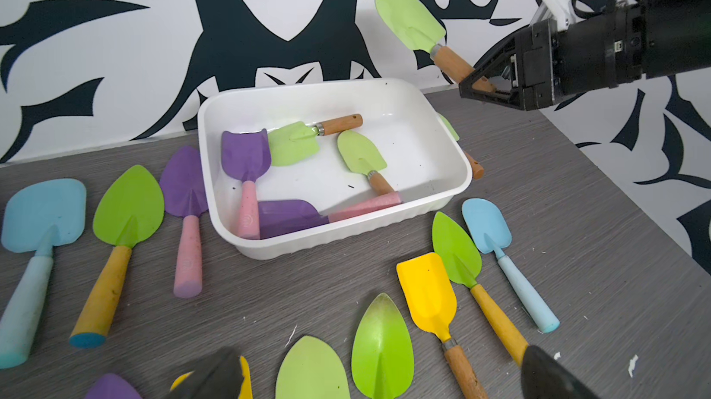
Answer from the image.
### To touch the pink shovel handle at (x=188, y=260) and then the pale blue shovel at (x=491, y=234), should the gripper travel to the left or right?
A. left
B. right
B

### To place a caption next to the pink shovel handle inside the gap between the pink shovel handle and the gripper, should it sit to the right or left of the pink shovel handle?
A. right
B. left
A

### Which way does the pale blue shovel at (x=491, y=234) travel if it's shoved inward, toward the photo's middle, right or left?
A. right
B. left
B

